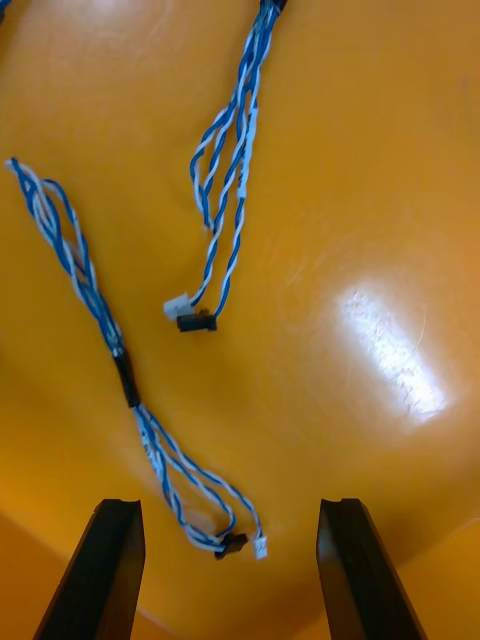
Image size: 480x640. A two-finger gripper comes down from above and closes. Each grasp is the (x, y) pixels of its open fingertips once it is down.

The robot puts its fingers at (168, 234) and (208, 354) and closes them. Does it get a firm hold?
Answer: Yes

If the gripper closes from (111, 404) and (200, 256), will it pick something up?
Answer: No

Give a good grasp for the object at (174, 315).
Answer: [[146, 261], [236, 351]]

